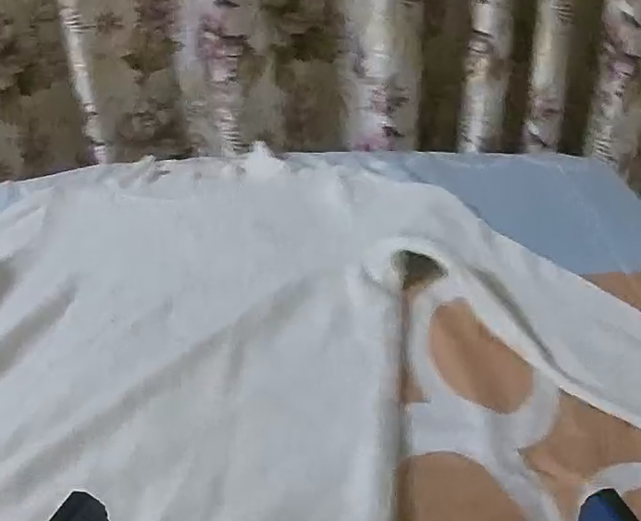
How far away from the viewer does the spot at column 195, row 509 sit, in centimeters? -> Roughly 27.4 cm
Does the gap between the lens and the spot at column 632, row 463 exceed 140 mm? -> Yep
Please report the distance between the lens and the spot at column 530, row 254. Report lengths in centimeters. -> Roughly 45.8 cm
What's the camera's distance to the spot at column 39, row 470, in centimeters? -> Roughly 29.2 cm
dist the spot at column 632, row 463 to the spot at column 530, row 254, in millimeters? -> Roughly 213 mm
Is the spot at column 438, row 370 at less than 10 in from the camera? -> Nope
